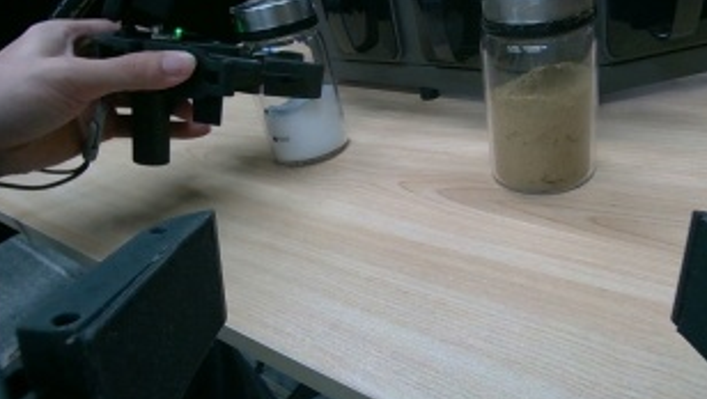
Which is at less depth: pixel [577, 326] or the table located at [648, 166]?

pixel [577, 326]

